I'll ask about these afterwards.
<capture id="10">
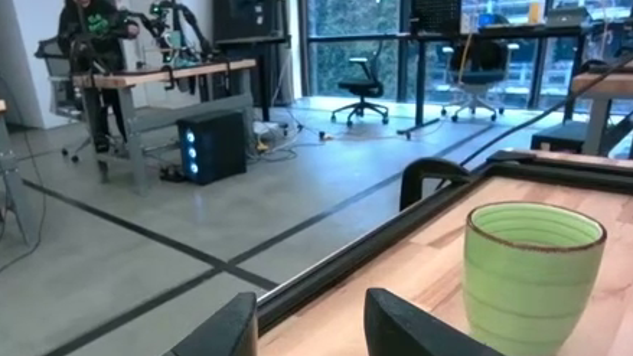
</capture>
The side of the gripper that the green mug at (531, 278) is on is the right.
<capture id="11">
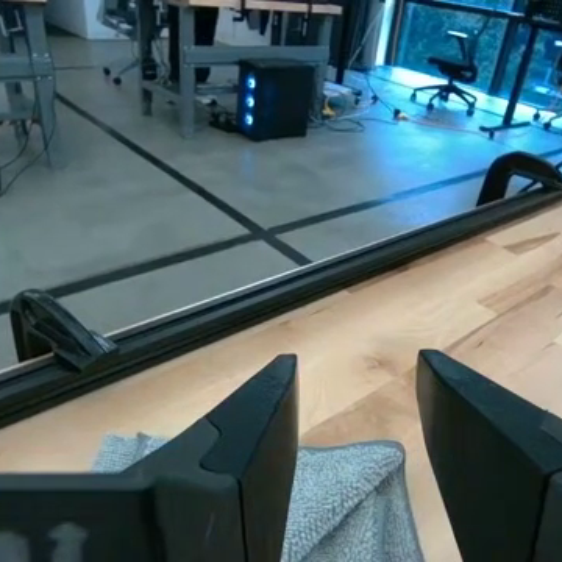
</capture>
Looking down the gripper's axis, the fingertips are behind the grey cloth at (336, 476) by 3.8 inches.
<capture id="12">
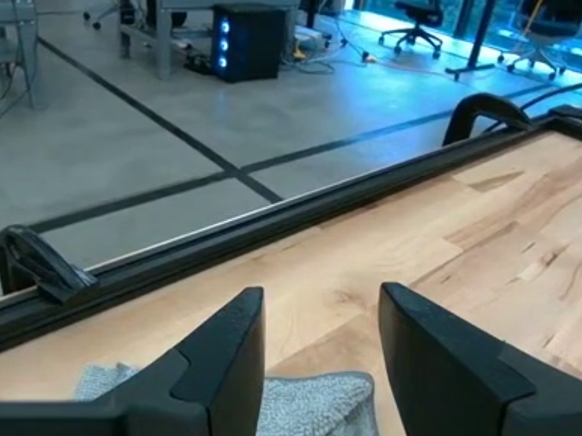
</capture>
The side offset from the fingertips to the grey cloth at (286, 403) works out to 0.2 inches left.
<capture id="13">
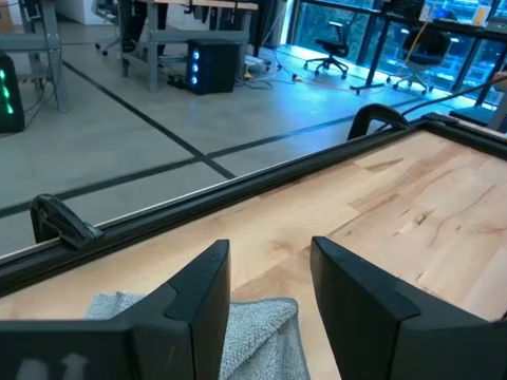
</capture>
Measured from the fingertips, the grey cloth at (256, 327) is 5.7 inches away.
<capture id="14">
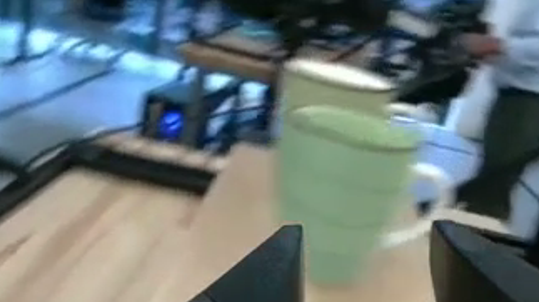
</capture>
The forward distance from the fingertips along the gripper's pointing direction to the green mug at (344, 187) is 8.3 inches.
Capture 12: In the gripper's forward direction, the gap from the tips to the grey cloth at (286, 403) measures 3.8 inches.
